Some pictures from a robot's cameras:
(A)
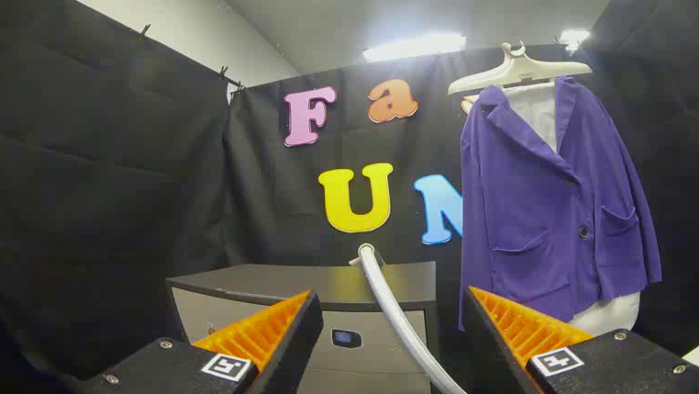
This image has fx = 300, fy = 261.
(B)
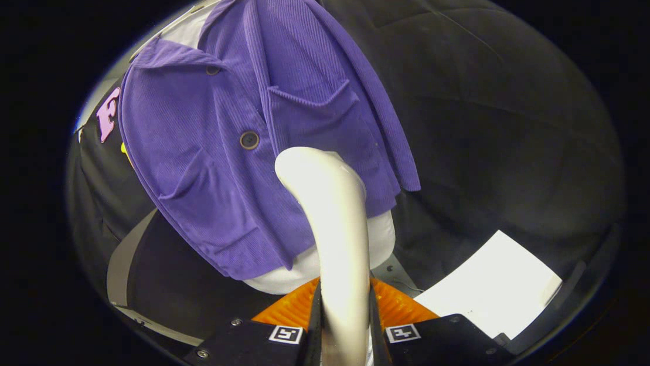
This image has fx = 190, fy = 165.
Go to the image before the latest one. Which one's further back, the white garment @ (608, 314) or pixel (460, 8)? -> Of the white garment @ (608, 314) and pixel (460, 8), the one with the larger depth is pixel (460, 8).
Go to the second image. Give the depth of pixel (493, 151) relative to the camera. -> Looking through the camera, pixel (493, 151) is about 41.6cm away.
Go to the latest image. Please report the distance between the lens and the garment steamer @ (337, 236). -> From the lens, the garment steamer @ (337, 236) is about 11.0cm away.
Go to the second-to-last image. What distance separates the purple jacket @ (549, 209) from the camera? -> By my estimate, the purple jacket @ (549, 209) is 50.4cm from the camera.
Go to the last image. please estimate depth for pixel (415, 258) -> Relative to the camera, pixel (415, 258) sits at a depth of 110.9cm.
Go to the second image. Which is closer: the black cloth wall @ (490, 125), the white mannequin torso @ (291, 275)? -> Comparing the black cloth wall @ (490, 125) with the white mannequin torso @ (291, 275), the nearer to the camera is the white mannequin torso.
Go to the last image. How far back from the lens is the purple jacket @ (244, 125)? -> The distance from the camera to the purple jacket @ (244, 125) is 19.6cm.
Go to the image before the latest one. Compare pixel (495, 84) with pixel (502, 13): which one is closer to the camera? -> The nearer to the camera, of pixel (495, 84) and pixel (502, 13), is pixel (495, 84).
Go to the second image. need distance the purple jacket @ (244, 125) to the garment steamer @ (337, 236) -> Going straight from the purple jacket @ (244, 125) to the garment steamer @ (337, 236) covers 17.3cm.
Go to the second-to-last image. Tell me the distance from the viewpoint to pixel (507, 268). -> The camera sees pixel (507, 268) at a depth of 51.3cm.
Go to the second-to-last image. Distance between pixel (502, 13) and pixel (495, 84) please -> In the real scene, pixel (502, 13) and pixel (495, 84) are separated by 246.4cm, point to point.
